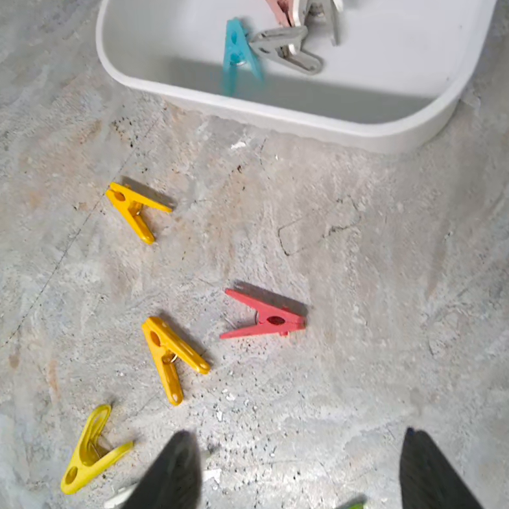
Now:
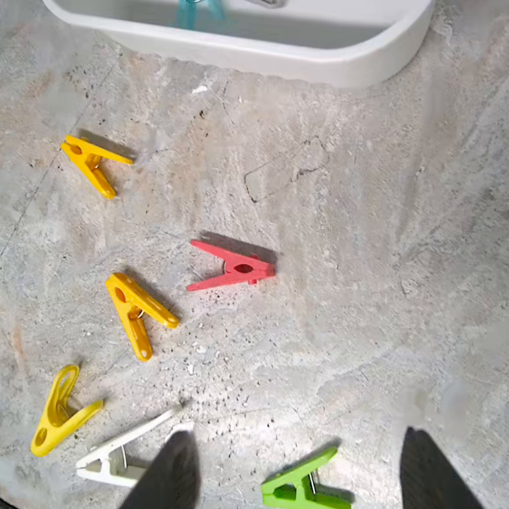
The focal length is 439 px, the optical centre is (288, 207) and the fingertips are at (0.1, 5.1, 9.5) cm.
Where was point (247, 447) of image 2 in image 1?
[273, 499]
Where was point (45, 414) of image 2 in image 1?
[76, 452]
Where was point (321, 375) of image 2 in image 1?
[349, 430]
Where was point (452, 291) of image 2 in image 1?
[480, 354]
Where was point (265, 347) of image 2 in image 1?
[294, 399]
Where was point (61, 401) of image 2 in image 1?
[92, 439]
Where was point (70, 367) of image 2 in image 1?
[102, 407]
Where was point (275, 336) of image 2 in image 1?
[304, 389]
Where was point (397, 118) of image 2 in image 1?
[427, 183]
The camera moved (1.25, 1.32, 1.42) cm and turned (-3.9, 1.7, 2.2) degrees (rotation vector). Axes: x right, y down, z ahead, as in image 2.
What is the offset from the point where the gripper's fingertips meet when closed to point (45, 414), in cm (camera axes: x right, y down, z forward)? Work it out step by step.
Match in image 1: (76, 452)
Lens distortion: small
Without the rotation = (76, 452) rotated by (3.9, -1.7, -2.2) degrees = (76, 425)
Parallax in x = 76 - 45 = 31 px
Pixels from centre = 76 - 288 = -212 px
Depth = (focal length * move right - pixels from centre * move ahead) / parallax = (439 * 1.25 - (-212) * 1.42) / 31 = (548.75 - (-301.04)) / 31 = 849.79 / 31 = 27.4 cm
Right of the camera: about -15.3 cm
Down from the camera: about 12.1 cm
From the fingertips = (right, down, depth) - fingertips = (-15.3, 12.1, 27.4) - (0.1, 5.1, 9.5) = (-15.4, 7.0, 17.9) cm
Between the fingers? no
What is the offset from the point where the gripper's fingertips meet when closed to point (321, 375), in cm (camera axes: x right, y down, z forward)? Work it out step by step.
Match in image 1: (349, 430)
Lens distortion: small, but non-square pixels can throw off triangulation
Depth: about 24.6 cm
Right of the camera: about 1.9 cm
Down from the camera: about 8.8 cm
From the fingertips = (right, down, depth) - fingertips = (1.9, 8.8, 24.6) - (0.1, 5.1, 9.5) = (1.8, 3.7, 15.1) cm
Between the fingers? no
